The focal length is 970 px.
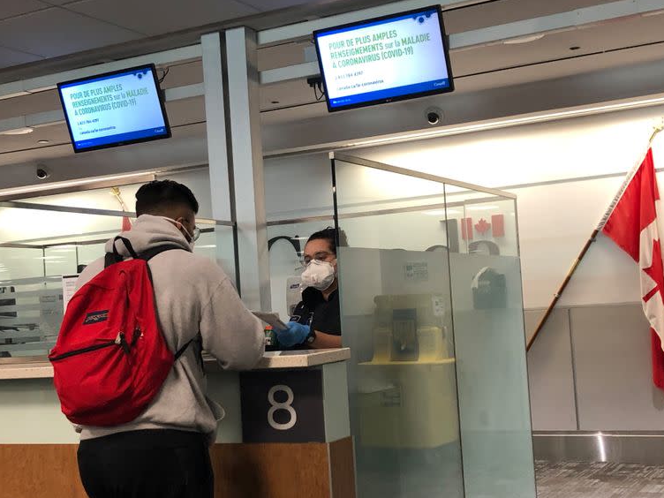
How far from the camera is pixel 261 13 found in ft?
15.5

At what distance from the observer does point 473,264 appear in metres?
4.46

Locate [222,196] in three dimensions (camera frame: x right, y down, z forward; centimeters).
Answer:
(-53, -26, 470)

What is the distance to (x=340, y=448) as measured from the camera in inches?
108

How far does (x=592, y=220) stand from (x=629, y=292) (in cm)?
59

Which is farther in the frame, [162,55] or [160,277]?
[162,55]

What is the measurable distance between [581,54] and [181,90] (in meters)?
2.65

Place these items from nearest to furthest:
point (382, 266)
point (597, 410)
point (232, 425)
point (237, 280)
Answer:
1. point (232, 425)
2. point (382, 266)
3. point (237, 280)
4. point (597, 410)

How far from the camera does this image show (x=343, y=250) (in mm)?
3303

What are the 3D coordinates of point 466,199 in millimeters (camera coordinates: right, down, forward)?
(620, -230, 4447)

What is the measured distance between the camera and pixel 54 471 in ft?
10.1

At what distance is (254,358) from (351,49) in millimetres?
2644

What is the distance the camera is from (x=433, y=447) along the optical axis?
3830 millimetres

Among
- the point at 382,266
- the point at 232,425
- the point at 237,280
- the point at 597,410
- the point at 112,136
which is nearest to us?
the point at 232,425

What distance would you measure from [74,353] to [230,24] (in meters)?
2.81

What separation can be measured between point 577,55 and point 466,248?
96.8 inches

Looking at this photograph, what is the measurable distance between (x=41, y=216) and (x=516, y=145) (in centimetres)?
463

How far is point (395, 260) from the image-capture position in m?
3.69

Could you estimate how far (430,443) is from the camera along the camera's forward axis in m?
3.81

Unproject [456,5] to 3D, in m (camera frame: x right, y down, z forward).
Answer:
(0.59, -1.15, 4.56)

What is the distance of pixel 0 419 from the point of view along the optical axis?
3206 millimetres

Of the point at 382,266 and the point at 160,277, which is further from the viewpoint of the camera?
the point at 382,266

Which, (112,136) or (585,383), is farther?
(585,383)
